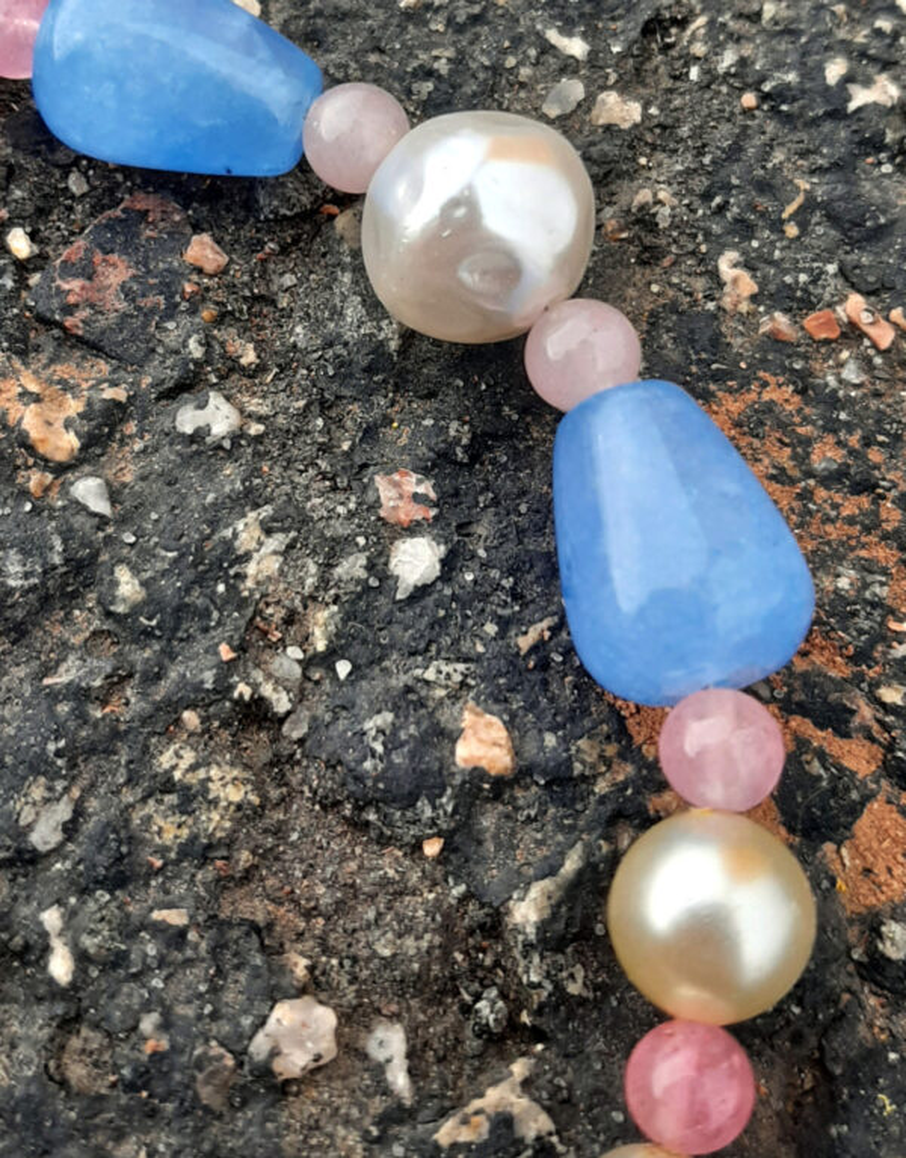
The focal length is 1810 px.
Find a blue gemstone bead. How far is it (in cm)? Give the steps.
Position in the image: (669, 548)
Edge pixels: (606, 391), (727, 684)
Apparent size = √((727 - 606)² + (684 - 391)²) = 317 px
Real size ≈ 1.7 cm
Distance = focal length · real size / apparent size = 1810 · 1.7 / 317 = 9.7 cm
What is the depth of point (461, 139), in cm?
10.1
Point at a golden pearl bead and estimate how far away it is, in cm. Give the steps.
Position in the image: (711, 917)
Edge pixels: (662, 822), (760, 1012)
Apparent size = √((760 - 662)² + (1012 - 822)²) = 214 px
Real size ≈ 1.1 cm
Distance = focal length · real size / apparent size = 1810 · 1.1 / 214 = 9.3 cm
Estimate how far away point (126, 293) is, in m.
0.11
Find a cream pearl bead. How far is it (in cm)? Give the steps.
Position in the image: (477, 227)
Edge pixels: (384, 302), (571, 145)
Apparent size = √((571 - 384)² + (302 - 145)²) = 244 px
Real size ≈ 1.4 cm
Distance = focal length · real size / apparent size = 1810 · 1.4 / 244 = 10.4 cm
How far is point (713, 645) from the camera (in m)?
0.10
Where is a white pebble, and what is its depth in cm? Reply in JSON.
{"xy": [296, 1037], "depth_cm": 9.5}
